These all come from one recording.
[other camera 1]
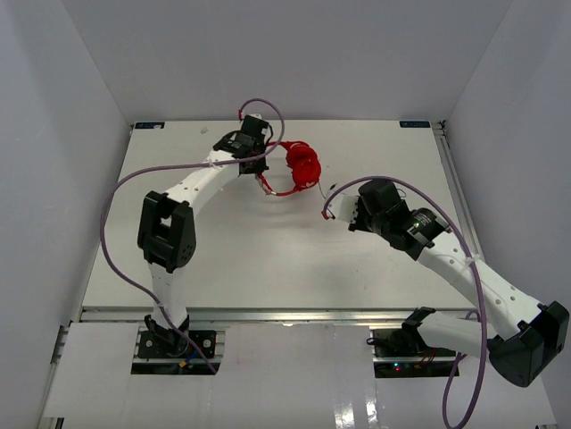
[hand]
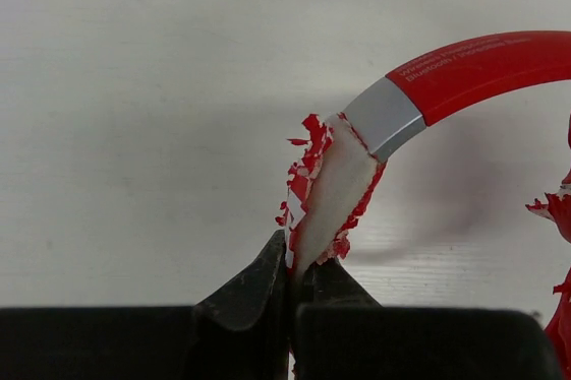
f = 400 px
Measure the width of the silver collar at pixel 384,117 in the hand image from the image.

From the image, the width of the silver collar at pixel 384,117 in the hand image is estimated at 1.4 centimetres.

